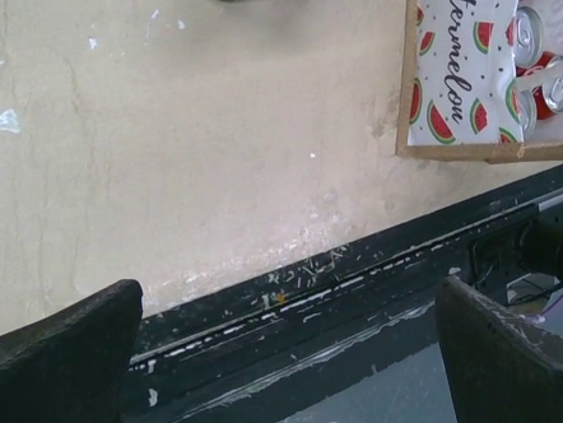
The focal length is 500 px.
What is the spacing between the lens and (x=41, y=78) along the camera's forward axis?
14.80 inches

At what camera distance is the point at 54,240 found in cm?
39.4

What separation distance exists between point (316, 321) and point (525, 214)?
0.32 meters

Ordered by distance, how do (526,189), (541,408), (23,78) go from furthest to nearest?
(526,189) → (23,78) → (541,408)

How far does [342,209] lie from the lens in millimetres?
501

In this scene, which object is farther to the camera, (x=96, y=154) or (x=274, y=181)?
(x=274, y=181)

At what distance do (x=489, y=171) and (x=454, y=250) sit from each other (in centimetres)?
10.7

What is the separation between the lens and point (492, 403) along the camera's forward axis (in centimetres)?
9.8

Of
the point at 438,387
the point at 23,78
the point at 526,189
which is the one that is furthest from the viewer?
the point at 526,189

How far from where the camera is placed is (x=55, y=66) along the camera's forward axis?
37.9 cm

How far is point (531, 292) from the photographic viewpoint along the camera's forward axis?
2.094 feet

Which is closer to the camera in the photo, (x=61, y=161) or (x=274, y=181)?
(x=61, y=161)

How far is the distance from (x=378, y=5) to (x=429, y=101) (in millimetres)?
110

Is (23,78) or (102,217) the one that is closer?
(23,78)

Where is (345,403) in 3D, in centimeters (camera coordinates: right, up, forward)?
(6.9, -20.3, 52.4)

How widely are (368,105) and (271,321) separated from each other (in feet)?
0.77

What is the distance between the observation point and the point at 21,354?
94 millimetres

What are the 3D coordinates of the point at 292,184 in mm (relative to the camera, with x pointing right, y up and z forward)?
(11, 26, 474)

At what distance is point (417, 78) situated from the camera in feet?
1.62

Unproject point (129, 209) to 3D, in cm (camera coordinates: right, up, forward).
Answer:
(-12.4, 0.2, 41.5)

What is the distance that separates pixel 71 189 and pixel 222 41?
17.4 cm

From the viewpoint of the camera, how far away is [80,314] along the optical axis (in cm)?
11.7

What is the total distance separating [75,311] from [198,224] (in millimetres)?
324
